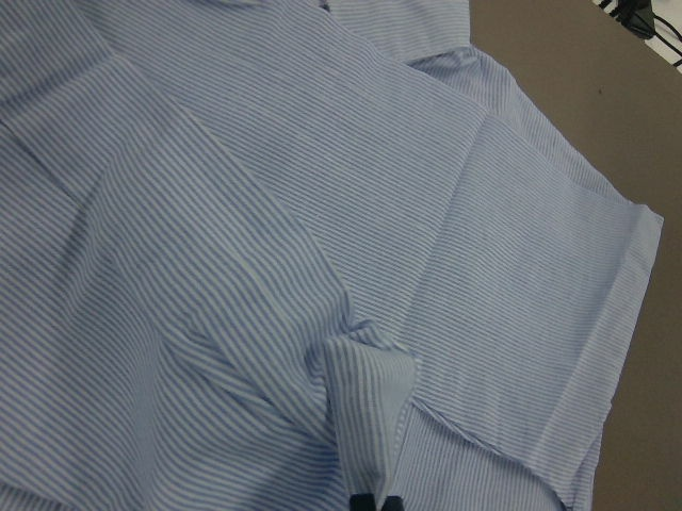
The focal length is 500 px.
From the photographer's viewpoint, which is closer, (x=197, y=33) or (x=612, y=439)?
(x=197, y=33)

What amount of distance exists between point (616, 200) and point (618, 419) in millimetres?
155

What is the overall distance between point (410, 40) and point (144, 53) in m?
0.156

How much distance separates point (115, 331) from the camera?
21.0cm

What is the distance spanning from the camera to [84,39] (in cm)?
22.9

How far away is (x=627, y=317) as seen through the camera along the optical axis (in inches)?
13.00

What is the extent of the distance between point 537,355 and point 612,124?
0.671 ft

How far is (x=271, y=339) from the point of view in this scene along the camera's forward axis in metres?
0.193

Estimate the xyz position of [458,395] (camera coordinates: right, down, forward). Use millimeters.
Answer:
(64, 75, 273)

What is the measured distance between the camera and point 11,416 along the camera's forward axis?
192 millimetres

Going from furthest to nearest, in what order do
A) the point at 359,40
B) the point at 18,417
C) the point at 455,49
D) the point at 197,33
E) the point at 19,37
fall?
the point at 455,49 → the point at 359,40 → the point at 197,33 → the point at 19,37 → the point at 18,417

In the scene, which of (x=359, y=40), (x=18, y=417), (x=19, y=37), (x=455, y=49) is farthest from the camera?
(x=455, y=49)

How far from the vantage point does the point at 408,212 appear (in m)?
0.283

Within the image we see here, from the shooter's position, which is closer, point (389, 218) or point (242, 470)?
point (242, 470)

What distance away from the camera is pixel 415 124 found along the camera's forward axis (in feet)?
0.964

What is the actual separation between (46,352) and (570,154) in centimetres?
34.2

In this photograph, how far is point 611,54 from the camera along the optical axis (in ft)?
1.314

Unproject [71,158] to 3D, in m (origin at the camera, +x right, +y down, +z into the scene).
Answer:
(-0.118, -0.044, 0.216)

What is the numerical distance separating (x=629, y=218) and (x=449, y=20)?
0.617 ft

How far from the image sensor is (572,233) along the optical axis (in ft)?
1.102

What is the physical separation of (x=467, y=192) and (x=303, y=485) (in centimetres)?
19.0

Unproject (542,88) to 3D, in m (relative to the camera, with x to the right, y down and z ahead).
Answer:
(0.146, -0.123, 0.359)

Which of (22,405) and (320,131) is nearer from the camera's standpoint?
(22,405)
